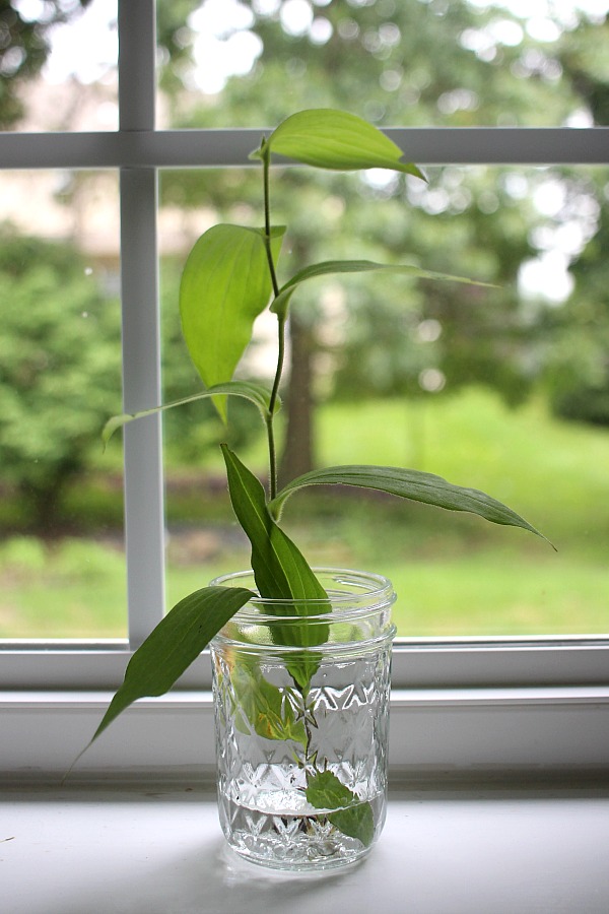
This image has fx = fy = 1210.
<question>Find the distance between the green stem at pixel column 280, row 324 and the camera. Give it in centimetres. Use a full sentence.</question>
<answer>In camera coordinates, the green stem at pixel column 280, row 324 has a depth of 44.6 cm.</answer>
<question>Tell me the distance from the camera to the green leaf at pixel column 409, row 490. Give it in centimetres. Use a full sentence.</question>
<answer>From the viewpoint of this photo, the green leaf at pixel column 409, row 490 is 42.4 cm away.</answer>
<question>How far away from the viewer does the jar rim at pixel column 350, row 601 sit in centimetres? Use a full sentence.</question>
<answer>The distance from the camera to the jar rim at pixel column 350, row 601 is 45.8 cm.</answer>
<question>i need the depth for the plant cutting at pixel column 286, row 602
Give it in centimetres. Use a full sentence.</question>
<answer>Measured from the camera, the plant cutting at pixel column 286, row 602 is 43.4 cm away.</answer>
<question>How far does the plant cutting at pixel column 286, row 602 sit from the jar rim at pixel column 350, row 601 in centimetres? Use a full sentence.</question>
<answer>The distance from the jar rim at pixel column 350, row 601 to the plant cutting at pixel column 286, row 602 is 3.4 cm.</answer>
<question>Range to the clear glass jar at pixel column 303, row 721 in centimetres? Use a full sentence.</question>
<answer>The clear glass jar at pixel column 303, row 721 is at a depth of 45.4 cm.</answer>
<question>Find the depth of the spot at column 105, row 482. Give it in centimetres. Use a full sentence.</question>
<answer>The distance from the camera to the spot at column 105, row 482 comes out to 64.2 cm.</answer>
